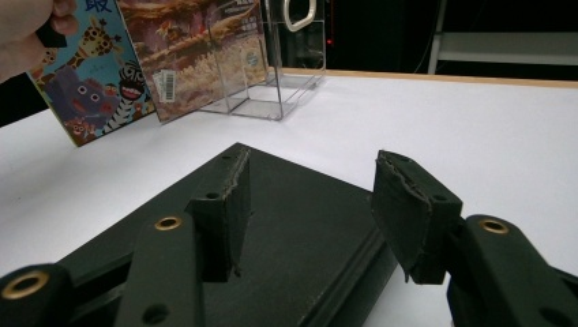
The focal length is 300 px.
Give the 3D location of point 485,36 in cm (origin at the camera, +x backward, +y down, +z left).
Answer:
(-154.2, -66.8, -103.7)

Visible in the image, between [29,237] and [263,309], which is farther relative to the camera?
[29,237]

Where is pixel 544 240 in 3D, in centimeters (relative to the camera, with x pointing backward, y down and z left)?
(-18.5, 4.9, -16.2)

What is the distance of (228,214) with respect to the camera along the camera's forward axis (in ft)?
0.252

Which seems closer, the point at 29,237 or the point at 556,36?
the point at 29,237

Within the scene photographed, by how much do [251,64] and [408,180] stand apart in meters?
0.399

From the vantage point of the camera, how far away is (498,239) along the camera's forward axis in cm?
6.2

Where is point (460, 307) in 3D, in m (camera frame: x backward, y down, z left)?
(-0.066, 0.032, -0.038)

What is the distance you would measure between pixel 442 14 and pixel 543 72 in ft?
2.072

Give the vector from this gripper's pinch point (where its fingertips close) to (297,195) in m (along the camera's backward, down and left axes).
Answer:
(-0.077, 0.014, 0.003)

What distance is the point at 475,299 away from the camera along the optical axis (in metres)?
0.061

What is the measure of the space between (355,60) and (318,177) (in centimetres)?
167.4

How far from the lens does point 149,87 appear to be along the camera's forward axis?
360 mm

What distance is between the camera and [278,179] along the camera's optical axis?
0.677ft

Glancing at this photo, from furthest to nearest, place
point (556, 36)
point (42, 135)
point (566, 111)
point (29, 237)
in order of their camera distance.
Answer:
1. point (556, 36)
2. point (42, 135)
3. point (566, 111)
4. point (29, 237)

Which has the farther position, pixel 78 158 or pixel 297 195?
pixel 78 158

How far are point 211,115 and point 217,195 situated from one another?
1.120 ft

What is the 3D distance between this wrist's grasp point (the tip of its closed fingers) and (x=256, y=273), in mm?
64

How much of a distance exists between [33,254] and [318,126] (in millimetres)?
281

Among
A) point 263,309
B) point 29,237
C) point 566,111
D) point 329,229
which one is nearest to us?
point 263,309

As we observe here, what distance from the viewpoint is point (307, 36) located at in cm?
41.3

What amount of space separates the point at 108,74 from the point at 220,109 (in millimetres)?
145

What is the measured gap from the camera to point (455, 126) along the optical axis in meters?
0.307

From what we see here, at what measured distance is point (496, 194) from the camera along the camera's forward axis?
0.222 metres

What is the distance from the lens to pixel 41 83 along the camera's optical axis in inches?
12.91

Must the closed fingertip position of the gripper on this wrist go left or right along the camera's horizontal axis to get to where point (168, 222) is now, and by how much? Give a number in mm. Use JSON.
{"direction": "left", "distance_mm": 39}

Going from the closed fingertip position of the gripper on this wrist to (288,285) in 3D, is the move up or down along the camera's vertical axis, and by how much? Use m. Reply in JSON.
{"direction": "down", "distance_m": 0.051}
